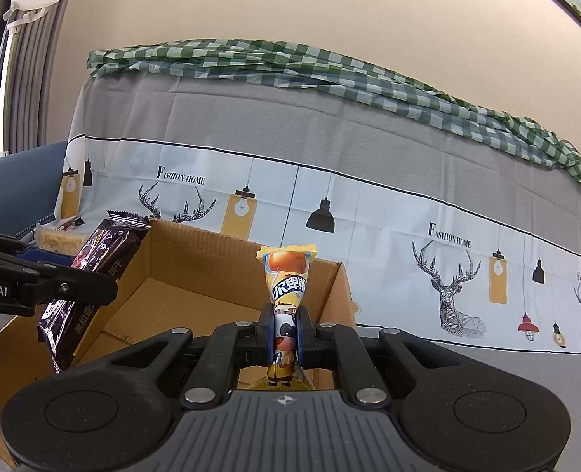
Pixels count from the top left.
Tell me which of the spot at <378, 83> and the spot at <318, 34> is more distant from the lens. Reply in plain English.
That's the spot at <318, 34>.

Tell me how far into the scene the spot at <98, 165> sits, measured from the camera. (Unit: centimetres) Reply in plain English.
It's roughly 60.3 centimeters from the lens.

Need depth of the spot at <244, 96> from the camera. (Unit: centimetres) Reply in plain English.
About 58.9 centimeters.

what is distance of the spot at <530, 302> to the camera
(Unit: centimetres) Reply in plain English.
The depth is 53.6 centimeters.

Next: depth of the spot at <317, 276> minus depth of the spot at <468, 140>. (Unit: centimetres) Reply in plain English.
About -21.6 centimeters.

